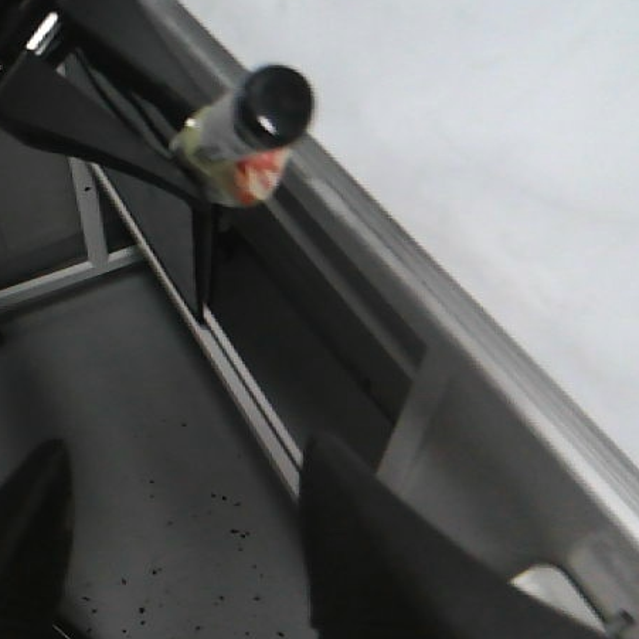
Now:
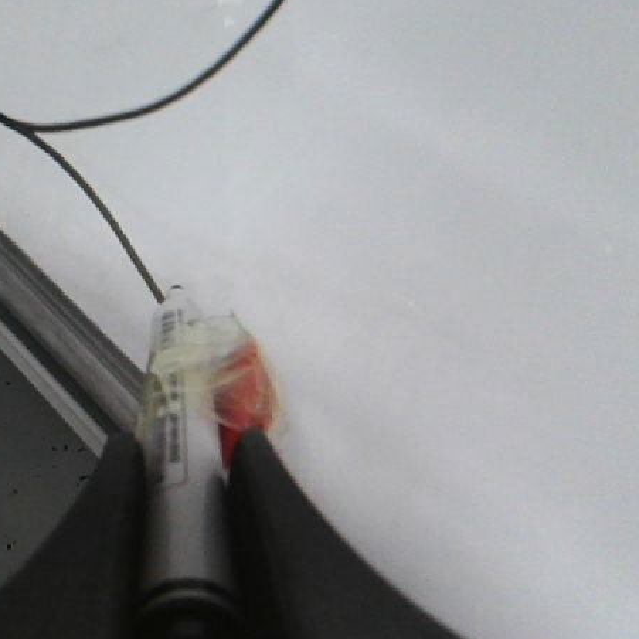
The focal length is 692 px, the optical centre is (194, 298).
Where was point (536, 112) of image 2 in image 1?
out of view
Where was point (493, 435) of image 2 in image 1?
out of view
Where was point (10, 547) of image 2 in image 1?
[154, 573]
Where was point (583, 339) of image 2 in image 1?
out of view
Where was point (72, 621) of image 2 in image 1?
on the gripper
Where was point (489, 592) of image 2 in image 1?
out of view
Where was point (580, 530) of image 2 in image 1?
out of view
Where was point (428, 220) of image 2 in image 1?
out of view
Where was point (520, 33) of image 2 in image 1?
out of view
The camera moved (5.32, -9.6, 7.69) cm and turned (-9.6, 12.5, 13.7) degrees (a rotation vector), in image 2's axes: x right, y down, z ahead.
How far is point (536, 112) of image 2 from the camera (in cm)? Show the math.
In image 1: out of view, so can't triangulate
Depth ~ 16.0 cm
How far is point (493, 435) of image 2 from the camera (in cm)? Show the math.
In image 1: out of view, so can't triangulate
Depth ~ 17.4 cm
